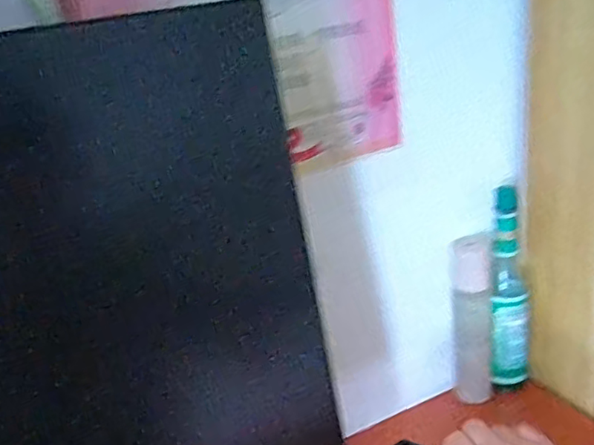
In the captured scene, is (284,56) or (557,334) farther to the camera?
(557,334)

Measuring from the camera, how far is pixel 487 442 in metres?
0.49

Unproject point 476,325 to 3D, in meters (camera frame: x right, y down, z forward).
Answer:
(0.195, 0.112, 0.651)

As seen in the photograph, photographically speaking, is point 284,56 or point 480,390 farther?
point 480,390

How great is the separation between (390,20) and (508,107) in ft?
0.55

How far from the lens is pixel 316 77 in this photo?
1.679 ft

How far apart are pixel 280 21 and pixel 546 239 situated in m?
0.36

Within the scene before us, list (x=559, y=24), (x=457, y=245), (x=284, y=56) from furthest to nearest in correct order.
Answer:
(x=457, y=245), (x=559, y=24), (x=284, y=56)

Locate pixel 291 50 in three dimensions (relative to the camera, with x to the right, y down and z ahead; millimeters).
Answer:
(-4, -143, 494)

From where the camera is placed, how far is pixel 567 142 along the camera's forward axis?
1.906 ft

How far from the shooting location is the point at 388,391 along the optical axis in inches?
25.77

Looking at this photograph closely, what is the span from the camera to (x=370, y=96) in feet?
1.77

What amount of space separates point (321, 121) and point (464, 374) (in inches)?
13.13

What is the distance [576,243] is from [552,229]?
0.03 metres

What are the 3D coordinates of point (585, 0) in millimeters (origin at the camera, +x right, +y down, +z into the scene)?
(254, -196, 529)

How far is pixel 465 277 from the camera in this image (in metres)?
0.64

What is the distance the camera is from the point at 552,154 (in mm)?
600

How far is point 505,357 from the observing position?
66.3 centimetres

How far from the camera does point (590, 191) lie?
56.9 centimetres

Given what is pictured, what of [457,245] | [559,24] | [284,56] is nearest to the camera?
[284,56]

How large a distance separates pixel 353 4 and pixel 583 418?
0.49 meters

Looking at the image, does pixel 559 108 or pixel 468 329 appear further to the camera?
pixel 468 329

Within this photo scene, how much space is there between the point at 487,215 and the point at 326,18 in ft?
0.89
